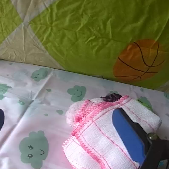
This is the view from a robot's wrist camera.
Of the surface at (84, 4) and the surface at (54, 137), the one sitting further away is the surface at (84, 4).
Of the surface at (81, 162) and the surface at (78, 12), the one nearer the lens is the surface at (81, 162).
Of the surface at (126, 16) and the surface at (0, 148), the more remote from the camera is the surface at (126, 16).
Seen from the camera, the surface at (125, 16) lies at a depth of 10.0 inches.
